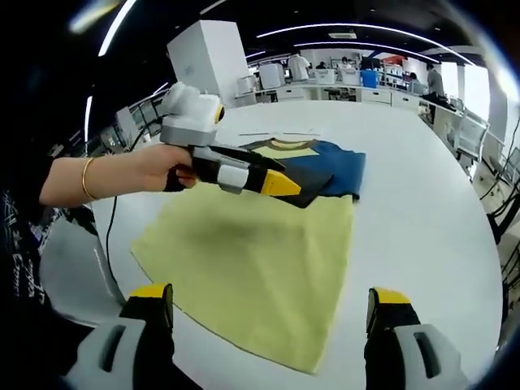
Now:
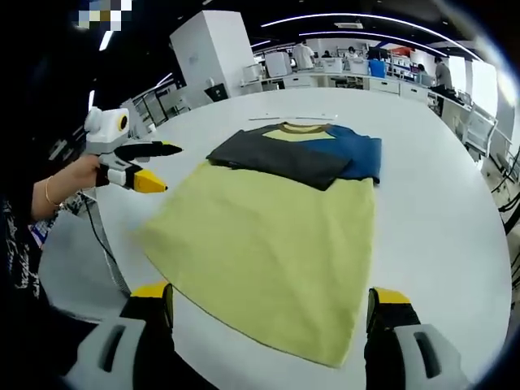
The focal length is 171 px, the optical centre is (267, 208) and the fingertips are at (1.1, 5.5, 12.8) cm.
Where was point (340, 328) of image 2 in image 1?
[314, 336]
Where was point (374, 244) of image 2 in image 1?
[350, 258]
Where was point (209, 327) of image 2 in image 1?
[192, 331]
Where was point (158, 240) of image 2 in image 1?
[150, 250]
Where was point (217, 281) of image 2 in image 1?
[202, 289]
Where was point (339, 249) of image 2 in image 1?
[315, 262]
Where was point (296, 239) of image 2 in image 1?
[275, 253]
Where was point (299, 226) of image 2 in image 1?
[279, 241]
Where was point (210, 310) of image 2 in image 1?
[194, 315]
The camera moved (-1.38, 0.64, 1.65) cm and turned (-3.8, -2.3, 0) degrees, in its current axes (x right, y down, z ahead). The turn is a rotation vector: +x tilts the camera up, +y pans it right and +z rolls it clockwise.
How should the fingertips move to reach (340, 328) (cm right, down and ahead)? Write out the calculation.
In image 1: (314, 336)
Lens distortion: too large to triangulate
Depth: about 11.2 cm
Right of the camera: about 6.3 cm
Down from the camera: about 10.4 cm
From the fingertips = (right, down, depth) - fingertips = (6.3, 10.4, 11.2) - (1.1, 5.5, 12.8) = (5.2, 4.9, -1.6) cm
Between the fingers? no
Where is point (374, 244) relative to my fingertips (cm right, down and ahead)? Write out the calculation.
In image 1: (350, 258)
Lens distortion: too large to triangulate
Depth: about 15.6 cm
Right of the camera: about 11.5 cm
Down from the camera: about 3.9 cm
From the fingertips = (right, down, depth) - fingertips = (11.5, 3.9, 15.6) - (1.1, 5.5, 12.8) = (10.4, -1.6, 2.8) cm
Between the fingers? no
